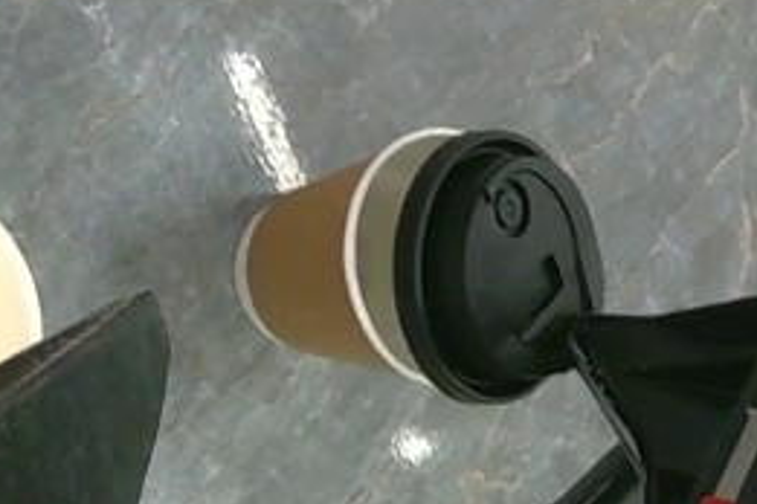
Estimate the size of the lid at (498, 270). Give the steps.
Physical size ≈ 8.6 cm
Edges: (498, 131), (498, 401)
Size in pixels = 401 − 131 = 270 px
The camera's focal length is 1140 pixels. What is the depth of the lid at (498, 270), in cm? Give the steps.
Distance = focal length × physical size / size in pixels = 1140 × 8.6 / 270 = 36.3 cm
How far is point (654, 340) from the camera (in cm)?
34.8
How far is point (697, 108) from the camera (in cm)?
65.2
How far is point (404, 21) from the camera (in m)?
0.51
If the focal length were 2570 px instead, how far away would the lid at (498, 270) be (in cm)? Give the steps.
Distance = focal length × physical size / size in pixels = 2570 × 8.6 / 270 = 81.9 cm
